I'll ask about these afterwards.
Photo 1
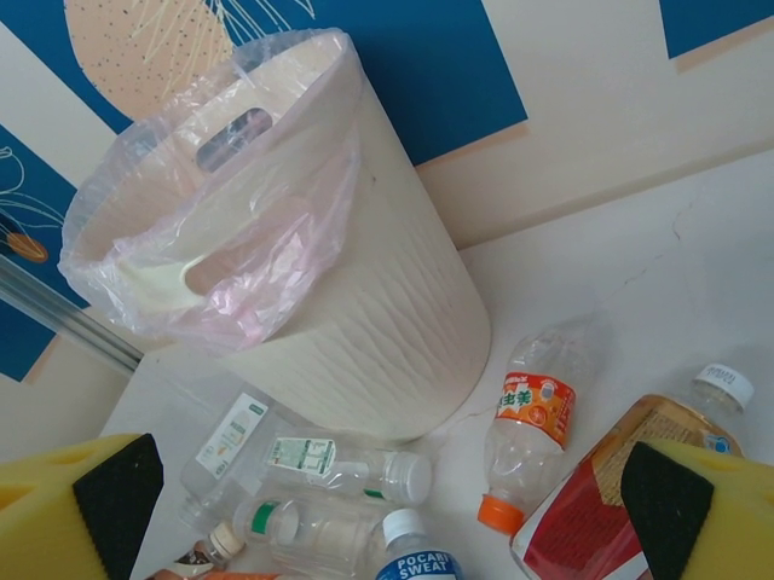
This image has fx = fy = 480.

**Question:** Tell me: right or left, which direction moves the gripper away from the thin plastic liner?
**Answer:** right

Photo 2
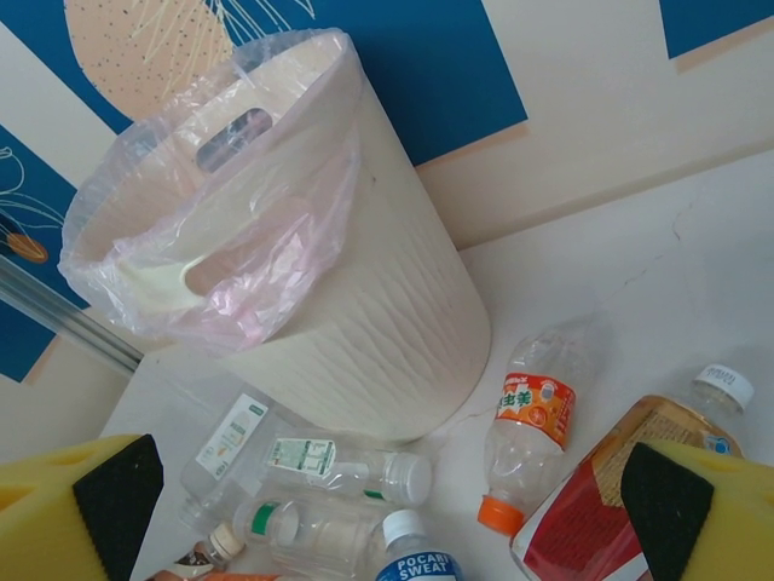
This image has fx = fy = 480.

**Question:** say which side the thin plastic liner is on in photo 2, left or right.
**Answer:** left

